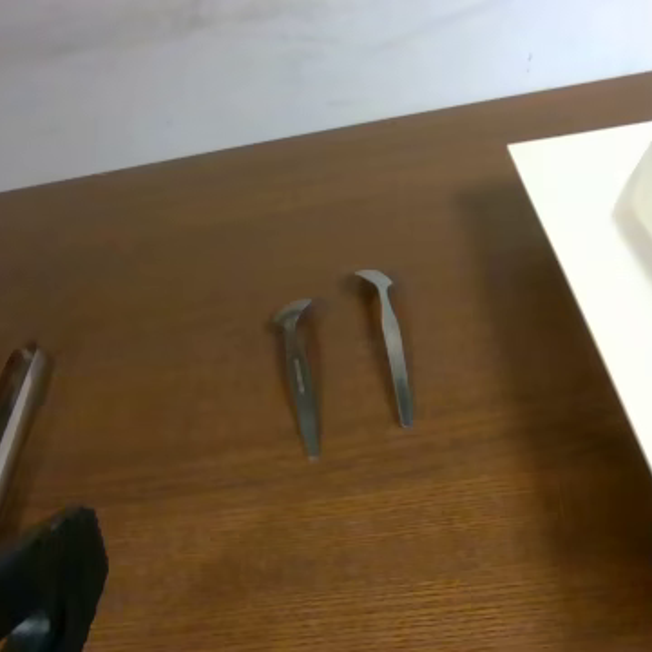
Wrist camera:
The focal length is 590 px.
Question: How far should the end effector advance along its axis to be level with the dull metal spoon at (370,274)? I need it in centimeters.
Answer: 29.4 cm

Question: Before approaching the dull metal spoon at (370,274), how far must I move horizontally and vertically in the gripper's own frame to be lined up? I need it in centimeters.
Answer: left 1.1 cm / down 6.7 cm

